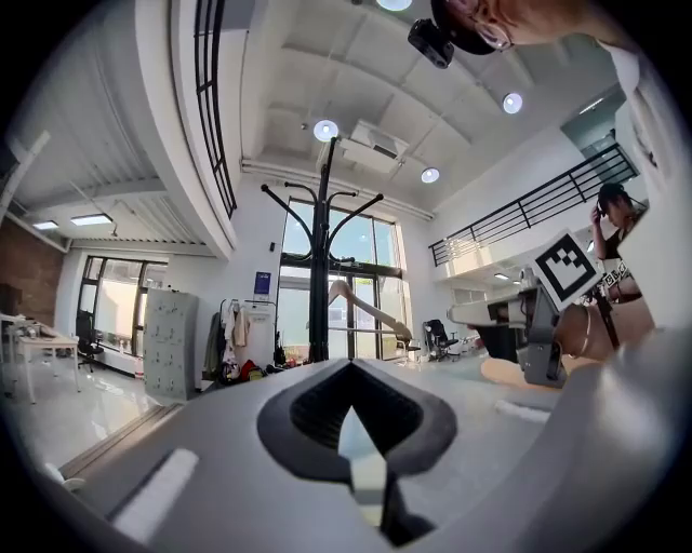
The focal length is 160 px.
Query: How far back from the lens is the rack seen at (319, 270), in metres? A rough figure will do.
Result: 0.5 meters
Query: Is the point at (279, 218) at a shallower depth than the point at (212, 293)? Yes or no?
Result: No
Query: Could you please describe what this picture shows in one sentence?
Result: A fisheye view from a gripper shows a bright, high-ceilinged room with a black coat stand in front of tall windows, grey lockers and clothes on a rail to the left, and people and another device on the right.
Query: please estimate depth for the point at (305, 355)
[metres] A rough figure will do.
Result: 3.3 meters
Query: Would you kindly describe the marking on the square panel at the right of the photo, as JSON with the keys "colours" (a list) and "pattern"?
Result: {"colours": ["black", "white"], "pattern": "blocky square marker code"}
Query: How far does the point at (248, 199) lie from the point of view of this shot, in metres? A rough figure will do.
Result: 3.4 meters
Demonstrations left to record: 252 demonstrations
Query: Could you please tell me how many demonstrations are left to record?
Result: There are 252 demonstrations left to record.
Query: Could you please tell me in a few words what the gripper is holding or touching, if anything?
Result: Nothing that can be seen.
